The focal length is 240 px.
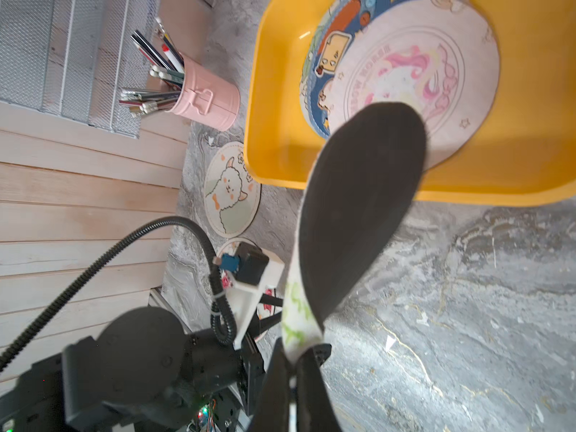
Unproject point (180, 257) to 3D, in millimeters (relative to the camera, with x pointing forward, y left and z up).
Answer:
(613, 266, -96)

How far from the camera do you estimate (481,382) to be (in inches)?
8.95

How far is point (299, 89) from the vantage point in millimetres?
381

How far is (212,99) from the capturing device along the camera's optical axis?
0.440m

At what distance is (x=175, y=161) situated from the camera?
2.076ft

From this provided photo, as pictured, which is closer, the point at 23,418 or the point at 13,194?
the point at 23,418

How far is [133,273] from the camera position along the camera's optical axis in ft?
2.085

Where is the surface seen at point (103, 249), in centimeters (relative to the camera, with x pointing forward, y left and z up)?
(57.4, 42.6, -7.1)

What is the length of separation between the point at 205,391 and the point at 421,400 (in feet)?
0.745

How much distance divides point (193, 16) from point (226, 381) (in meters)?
0.694

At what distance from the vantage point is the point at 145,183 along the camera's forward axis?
600 mm

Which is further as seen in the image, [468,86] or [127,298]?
[127,298]

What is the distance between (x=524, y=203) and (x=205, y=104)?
1.482 feet

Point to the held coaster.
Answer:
(359,209)

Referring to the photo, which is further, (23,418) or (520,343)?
(520,343)

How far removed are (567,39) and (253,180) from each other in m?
0.401

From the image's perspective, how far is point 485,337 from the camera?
227 millimetres

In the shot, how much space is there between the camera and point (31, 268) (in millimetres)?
495
